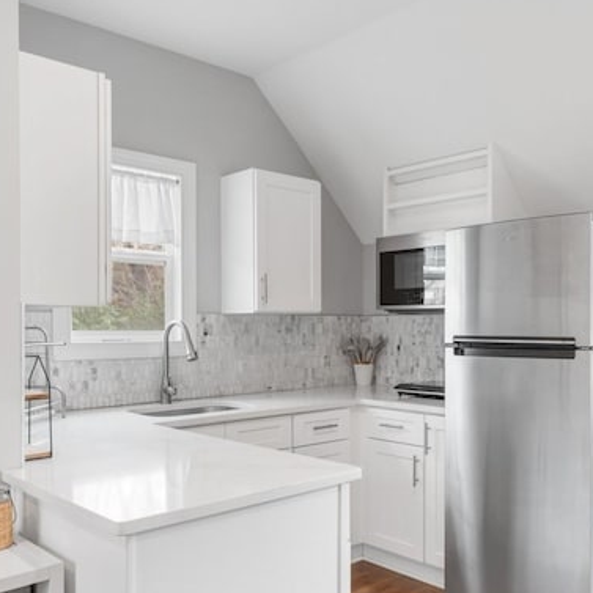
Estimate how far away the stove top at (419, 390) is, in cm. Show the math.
Opposite edges: (393, 388), (444, 392)
Actual span ≈ 27.1 cm
Span in the image = √((444 - 393)² + (392 - 388)²) = 51 px
Focal length ≈ 670 px
Distance = focal length × actual span / span in the image = 670 × 27.1 / 51 = 356.0 cm
